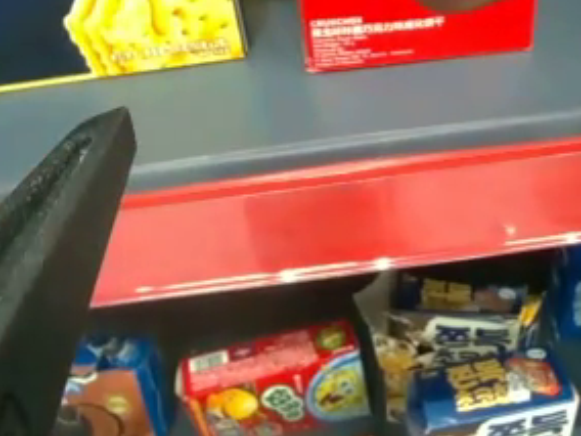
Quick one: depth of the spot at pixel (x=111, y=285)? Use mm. roughly 264 millimetres
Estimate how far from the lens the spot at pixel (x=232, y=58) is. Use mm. roughly 311 millimetres
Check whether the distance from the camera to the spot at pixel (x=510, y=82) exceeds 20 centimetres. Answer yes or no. yes
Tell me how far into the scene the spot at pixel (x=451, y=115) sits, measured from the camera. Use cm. roughly 25 centimetres
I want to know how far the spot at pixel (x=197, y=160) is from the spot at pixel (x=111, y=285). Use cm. roughly 6 centimetres
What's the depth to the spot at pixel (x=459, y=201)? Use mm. roughly 248 millimetres
